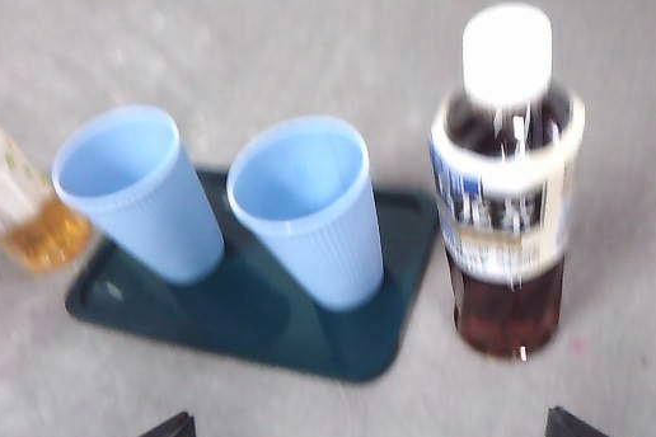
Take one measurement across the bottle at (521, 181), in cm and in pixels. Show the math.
True size ~ 5.6 cm
Endpoints: (433, 170), (571, 188)
Size in pixels = sqrt((571 - 433)**2 + (188 - 170)**2) = 139 px
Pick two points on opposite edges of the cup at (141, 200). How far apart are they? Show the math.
True size ~ 6.9 cm
Endpoints: (93, 221), (196, 177)
Size in pixels = sqrt((196 - 93)**2 + (221 - 177)**2) = 112 px
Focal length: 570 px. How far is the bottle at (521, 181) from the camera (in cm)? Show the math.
Distance from the camera = focal length * true size / size in pixels = 570 * 5.6 / 139 = 23.0 cm
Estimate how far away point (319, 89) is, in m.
0.52
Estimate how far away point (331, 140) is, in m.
0.34
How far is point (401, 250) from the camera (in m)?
0.41
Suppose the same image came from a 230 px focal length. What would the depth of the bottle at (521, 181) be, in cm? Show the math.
Distance from the camera = focal length * true size / size in pixels = 230 * 5.6 / 139 = 9.3 cm
